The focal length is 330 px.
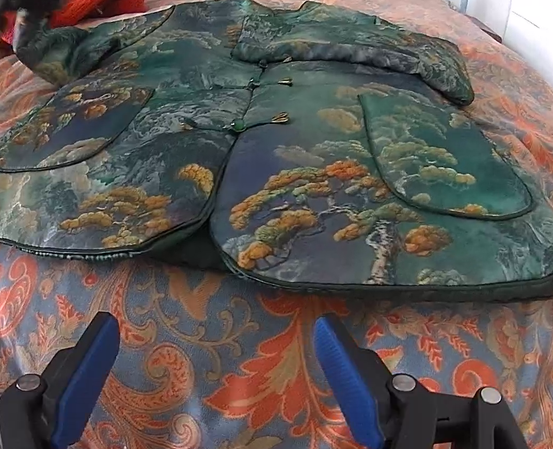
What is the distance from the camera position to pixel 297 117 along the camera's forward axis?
0.247 meters

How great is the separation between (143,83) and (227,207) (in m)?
0.226

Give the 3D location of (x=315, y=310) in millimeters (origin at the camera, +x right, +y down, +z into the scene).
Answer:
(23, 49, 185)

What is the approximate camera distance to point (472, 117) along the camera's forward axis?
1.172 ft

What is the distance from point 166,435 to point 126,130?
22.2cm

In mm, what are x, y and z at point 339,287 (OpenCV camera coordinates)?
(31, 30, 159)

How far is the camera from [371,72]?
344 mm

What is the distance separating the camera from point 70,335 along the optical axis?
0.153 metres

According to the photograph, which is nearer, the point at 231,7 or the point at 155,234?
the point at 155,234

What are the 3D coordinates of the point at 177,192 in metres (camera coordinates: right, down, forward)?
(-0.056, -0.019, 0.181)

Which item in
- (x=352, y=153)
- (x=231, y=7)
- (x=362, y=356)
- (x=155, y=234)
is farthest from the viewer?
(x=231, y=7)

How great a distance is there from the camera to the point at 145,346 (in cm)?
15.8

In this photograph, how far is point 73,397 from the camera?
0.064m

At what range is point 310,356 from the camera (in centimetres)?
17.1

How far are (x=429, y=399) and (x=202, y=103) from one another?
27.8 cm

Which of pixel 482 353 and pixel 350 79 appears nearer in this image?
pixel 482 353

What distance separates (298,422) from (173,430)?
6.7 centimetres

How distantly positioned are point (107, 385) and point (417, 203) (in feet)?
0.696

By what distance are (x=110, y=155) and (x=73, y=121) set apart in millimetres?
86

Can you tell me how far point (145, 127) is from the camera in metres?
0.239

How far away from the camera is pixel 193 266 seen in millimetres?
183

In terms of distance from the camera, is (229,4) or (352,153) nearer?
(352,153)

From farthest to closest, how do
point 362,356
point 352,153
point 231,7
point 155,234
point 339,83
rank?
point 231,7, point 339,83, point 352,153, point 155,234, point 362,356
